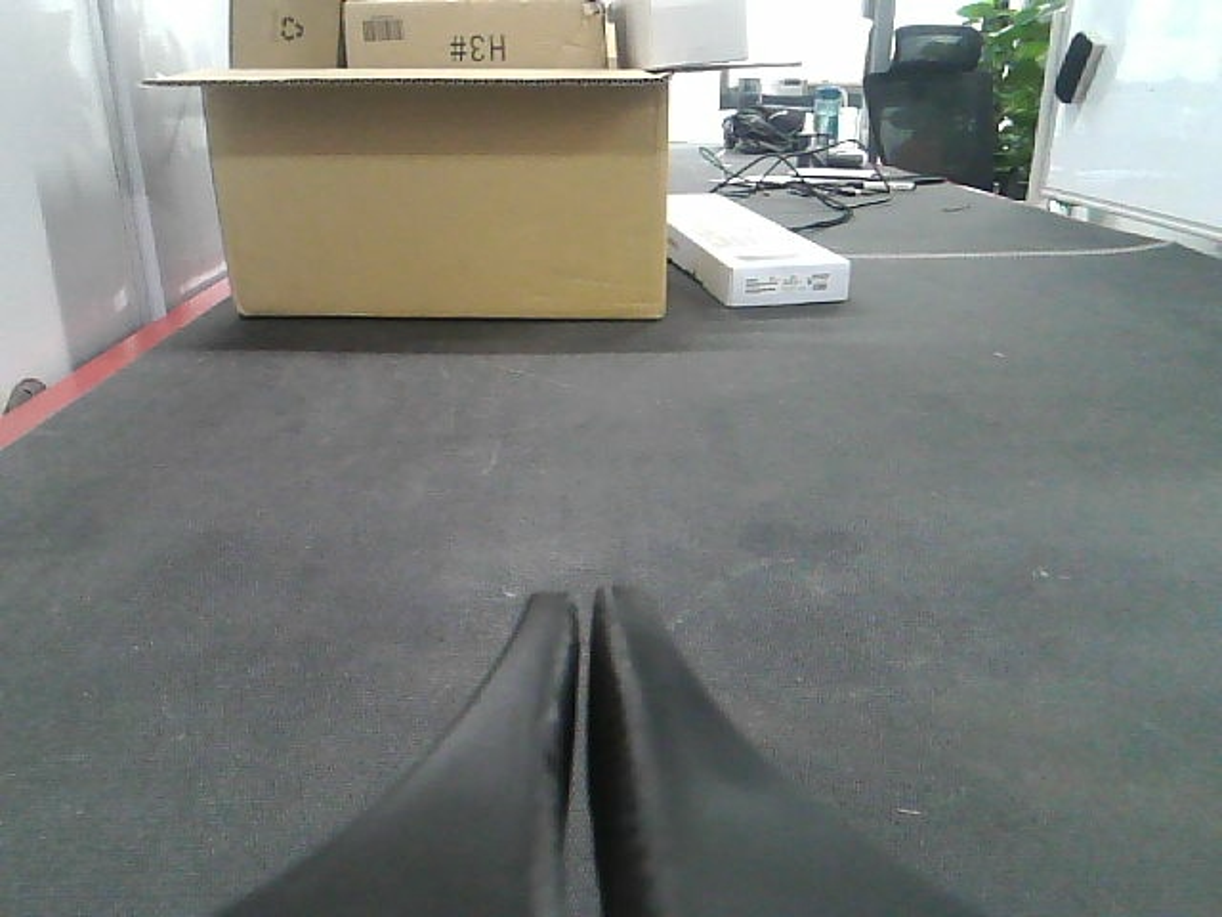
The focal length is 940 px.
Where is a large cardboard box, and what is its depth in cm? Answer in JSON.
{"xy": [384, 191], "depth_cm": 92.5}
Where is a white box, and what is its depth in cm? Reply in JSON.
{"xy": [659, 33], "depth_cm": 81.9}
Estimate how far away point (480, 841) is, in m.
0.07
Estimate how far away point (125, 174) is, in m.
0.99
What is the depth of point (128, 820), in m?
0.33
